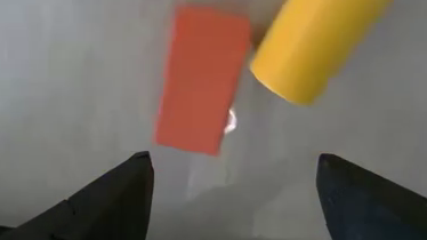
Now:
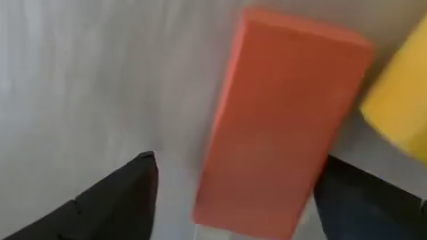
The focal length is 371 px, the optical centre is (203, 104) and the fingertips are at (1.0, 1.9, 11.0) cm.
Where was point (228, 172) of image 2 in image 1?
[175, 113]
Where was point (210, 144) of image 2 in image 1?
[162, 97]
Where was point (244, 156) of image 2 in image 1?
[183, 100]
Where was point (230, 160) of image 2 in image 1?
[174, 103]
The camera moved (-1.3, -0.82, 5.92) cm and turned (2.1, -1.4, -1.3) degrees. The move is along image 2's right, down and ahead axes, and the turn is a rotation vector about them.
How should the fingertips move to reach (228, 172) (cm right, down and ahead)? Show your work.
In image 1: (175, 113)
Lens distortion: small
With the camera's turn undone = (175, 113) rotated by (-2.1, 1.4, 1.3) degrees = (184, 126)
Parallax in y = 126 - 172 = -46 px
Pixels from centre = 126 - 104 = 22 px
Depth = (focal length * move down - pixels from centre * move ahead) / parallax = (371 * (-0.82) - 22 * 5.92) / (-46) = (-304.22 - 130.24) / (-46) = -434.46 / (-46) = 9.4 cm
Right of the camera = (x - centre x) * depth / focal length = (228 - 203) * 9.4 / 371 = 0.6 cm
Down from the camera = (y - centre y) * depth / focal length = (172 - 104) * 9.4 / 371 = 1.7 cm
From the fingertips = (right, down, depth) - fingertips = (0.6, 1.7, 9.4) - (1.0, 1.9, 11.0) = (-0.4, -0.2, -1.6) cm
Is that point where the fingertips would close? yes
